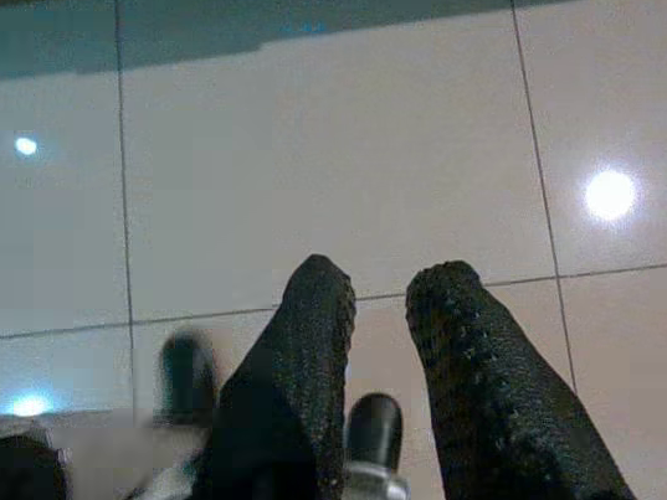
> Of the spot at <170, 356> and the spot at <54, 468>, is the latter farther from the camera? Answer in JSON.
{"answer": false}
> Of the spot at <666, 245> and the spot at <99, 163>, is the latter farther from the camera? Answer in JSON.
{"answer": true}
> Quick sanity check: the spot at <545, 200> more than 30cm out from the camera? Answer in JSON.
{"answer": true}
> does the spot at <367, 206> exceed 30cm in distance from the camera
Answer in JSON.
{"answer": true}
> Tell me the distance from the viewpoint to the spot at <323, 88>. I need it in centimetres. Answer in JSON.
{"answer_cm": 71.1}
